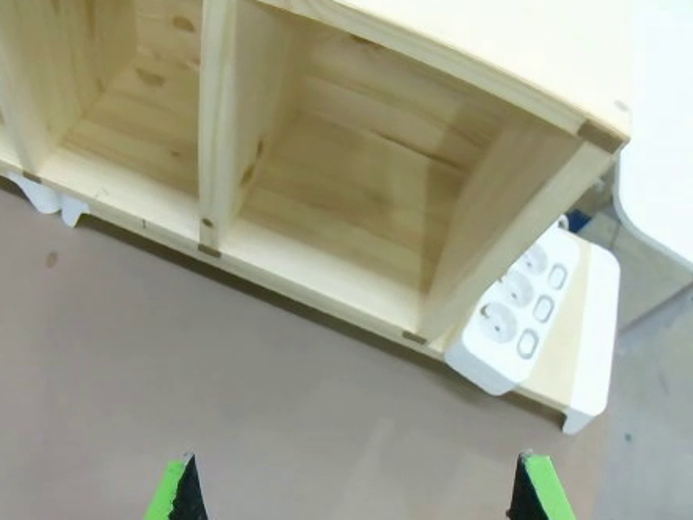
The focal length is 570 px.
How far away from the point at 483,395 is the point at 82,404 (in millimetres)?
374

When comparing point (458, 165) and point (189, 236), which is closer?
point (189, 236)

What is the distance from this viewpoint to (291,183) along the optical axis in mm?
518

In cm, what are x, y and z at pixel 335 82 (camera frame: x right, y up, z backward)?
(-1.0, 16.5, -51.5)

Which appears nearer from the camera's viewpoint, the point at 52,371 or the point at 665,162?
the point at 52,371

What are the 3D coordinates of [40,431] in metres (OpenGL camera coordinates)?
(-0.264, -0.142, -0.426)

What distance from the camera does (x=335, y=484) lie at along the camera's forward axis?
0.46 meters

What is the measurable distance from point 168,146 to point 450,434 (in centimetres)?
37.4

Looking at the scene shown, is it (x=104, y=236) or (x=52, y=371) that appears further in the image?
(x=104, y=236)

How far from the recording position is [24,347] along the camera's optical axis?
0.46 meters

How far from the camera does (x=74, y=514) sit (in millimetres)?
400

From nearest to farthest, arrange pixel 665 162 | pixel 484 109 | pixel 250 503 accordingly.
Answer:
pixel 250 503 < pixel 484 109 < pixel 665 162

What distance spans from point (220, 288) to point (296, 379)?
0.11m

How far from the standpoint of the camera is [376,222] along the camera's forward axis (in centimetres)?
51.7

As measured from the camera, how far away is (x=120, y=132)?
1.657ft

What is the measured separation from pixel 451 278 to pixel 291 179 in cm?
18.1

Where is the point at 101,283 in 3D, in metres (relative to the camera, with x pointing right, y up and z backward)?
(-0.230, -0.019, -0.504)

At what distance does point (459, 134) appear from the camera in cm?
51.6

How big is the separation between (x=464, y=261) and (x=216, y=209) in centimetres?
18.9

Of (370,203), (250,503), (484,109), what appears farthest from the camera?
(370,203)

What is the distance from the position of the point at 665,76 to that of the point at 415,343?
879mm

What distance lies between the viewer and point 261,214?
1.623 ft

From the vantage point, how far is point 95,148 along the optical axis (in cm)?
49.0
